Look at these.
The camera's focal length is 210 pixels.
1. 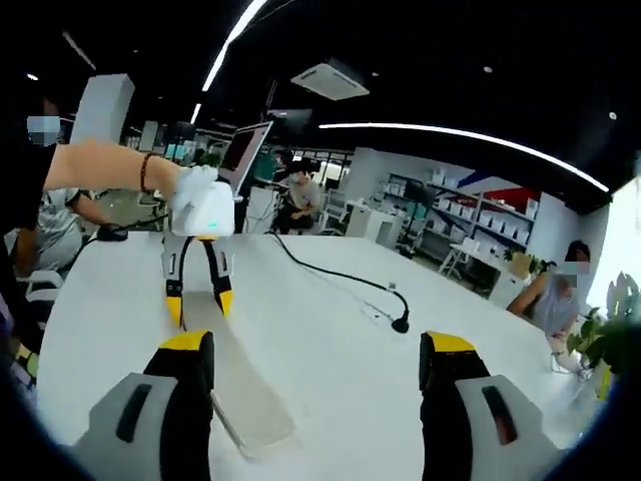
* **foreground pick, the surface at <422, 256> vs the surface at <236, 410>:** The surface at <236, 410>.
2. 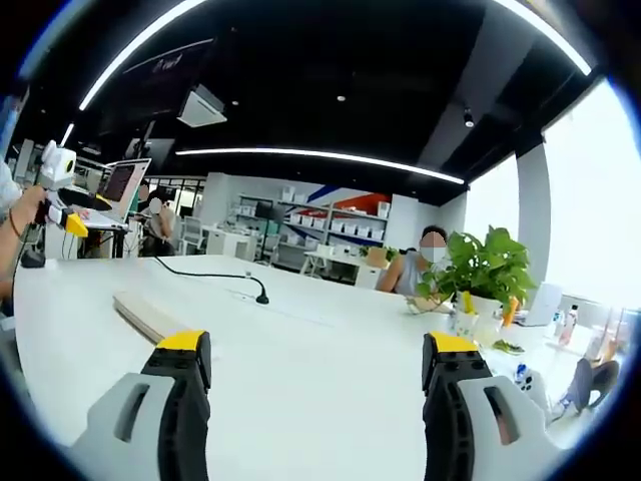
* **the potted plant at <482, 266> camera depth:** 1.6 feet.
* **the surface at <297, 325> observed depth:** 1.5 feet.
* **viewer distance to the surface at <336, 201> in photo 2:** 16.5 feet.
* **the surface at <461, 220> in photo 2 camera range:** 10.9 feet.
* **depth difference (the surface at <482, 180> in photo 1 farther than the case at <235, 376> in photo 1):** 10.6 feet.
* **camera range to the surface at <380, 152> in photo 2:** 11.3 feet.
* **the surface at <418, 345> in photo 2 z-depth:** 1.4 feet.
